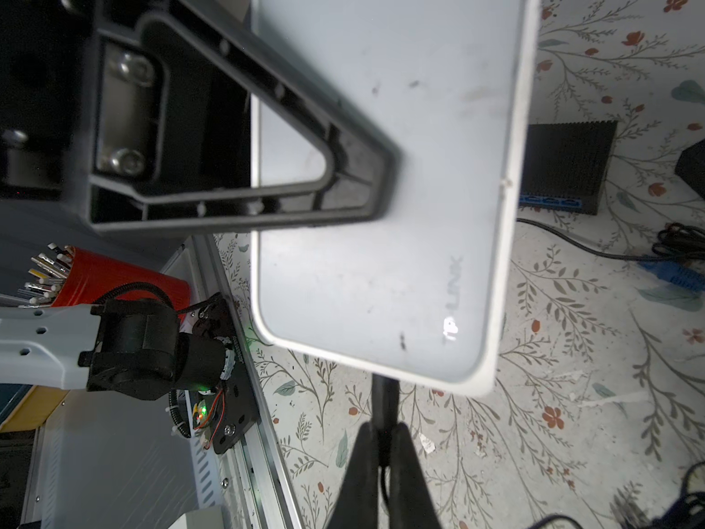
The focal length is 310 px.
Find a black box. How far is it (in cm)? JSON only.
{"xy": [565, 160], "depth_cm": 25.2}
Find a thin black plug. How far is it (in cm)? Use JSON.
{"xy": [384, 400], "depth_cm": 9.2}
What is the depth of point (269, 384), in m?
0.367
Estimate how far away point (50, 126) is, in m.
0.076
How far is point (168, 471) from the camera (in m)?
0.400
